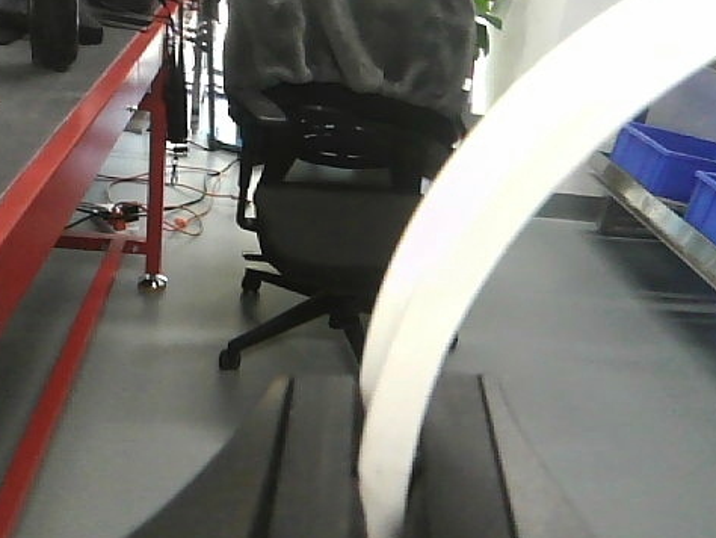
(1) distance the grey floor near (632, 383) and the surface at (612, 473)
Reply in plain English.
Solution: It comes to 0.39 m.
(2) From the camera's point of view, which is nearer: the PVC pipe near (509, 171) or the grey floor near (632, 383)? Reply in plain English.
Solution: Closer: the PVC pipe
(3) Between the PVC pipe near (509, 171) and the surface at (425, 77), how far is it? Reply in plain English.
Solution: I'd say 1.86 m.
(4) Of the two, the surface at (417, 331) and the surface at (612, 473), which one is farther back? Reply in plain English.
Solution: The surface at (612, 473) is the farther one.
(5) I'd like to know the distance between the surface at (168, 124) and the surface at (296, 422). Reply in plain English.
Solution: Around 1.93 m.
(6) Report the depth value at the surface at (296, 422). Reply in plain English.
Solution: I'd estimate 0.09 m.
